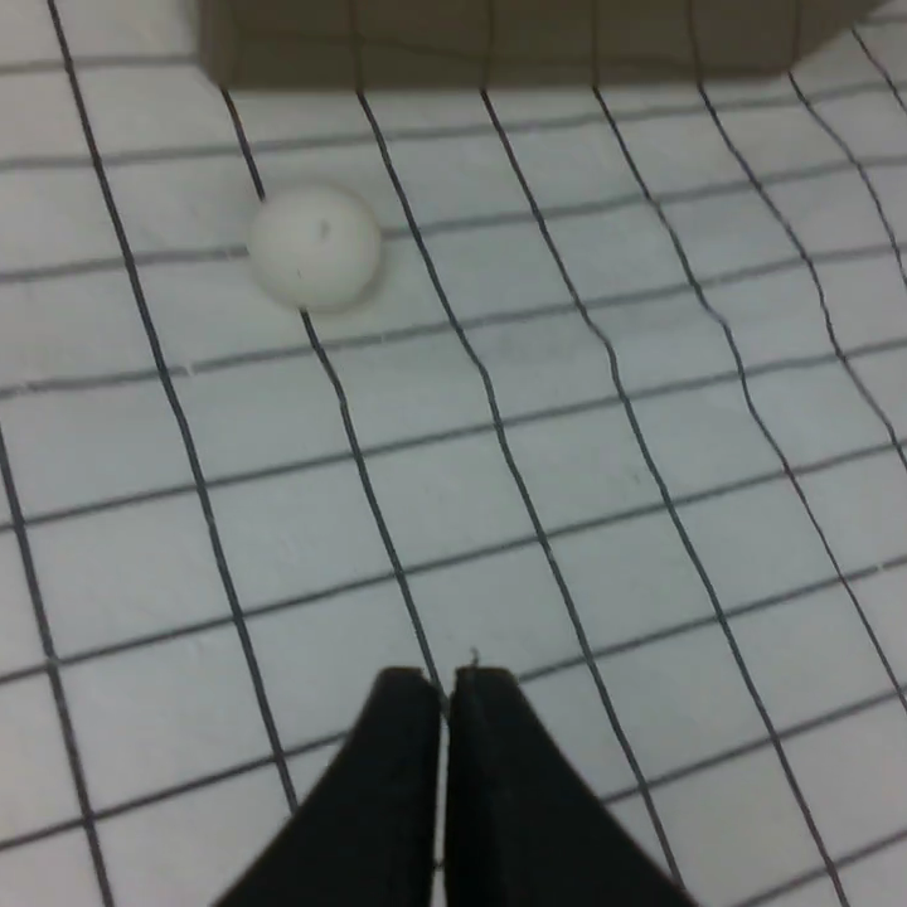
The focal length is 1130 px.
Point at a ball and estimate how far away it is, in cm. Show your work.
Position in the image: (314, 228)
Opposite edges: (248, 248), (381, 248)
Size in pixels = 381 - 248 = 133 px
Physical size ~ 4.0 cm
Depth = focal length * physical size / size in pixels = 1130 * 4.0 / 133 = 34.0 cm
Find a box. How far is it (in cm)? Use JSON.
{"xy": [275, 42], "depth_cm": 36.1}
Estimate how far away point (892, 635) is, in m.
0.38
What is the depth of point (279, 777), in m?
0.29
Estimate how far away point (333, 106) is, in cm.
40.3
